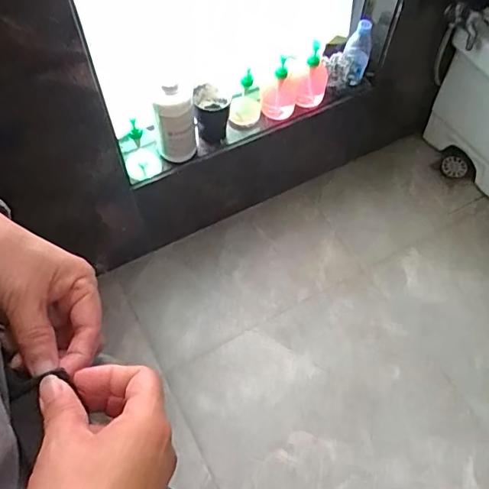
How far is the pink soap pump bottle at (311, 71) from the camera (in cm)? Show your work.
Opposite edges: (318, 40), (305, 108)
True span ≈ 16.2 cm
Span in pixels = √((318 − 305)² + (108 − 40)²) = 69 px
Focal length ≈ 490 px
Distance from the camera = focal length × true span ÷ span in pixels = 490 × 16.2 ÷ 69 = 115.0 cm
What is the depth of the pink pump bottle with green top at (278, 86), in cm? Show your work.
Opposite edges: (281, 54), (281, 121)
True span ≈ 15.3 cm
Span in pixels = 121 − 54 = 67 px
Distance from the camera = focal length × true span ÷ span in pixels = 490 × 15.3 ÷ 67 = 111.9 cm
